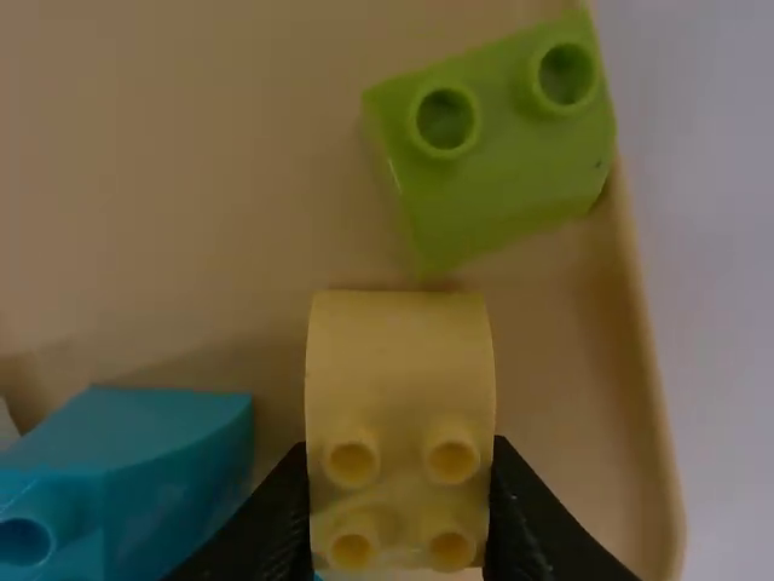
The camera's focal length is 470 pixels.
For a person standing where the camera is and facing the same way, which hand, left or right, is farther from the teal block at pixel (159, 465)?
right
Turned a quarter turn clockwise, would the green block at pixel (496, 145) sit above the teal block at pixel (159, 465) in the picture?
no
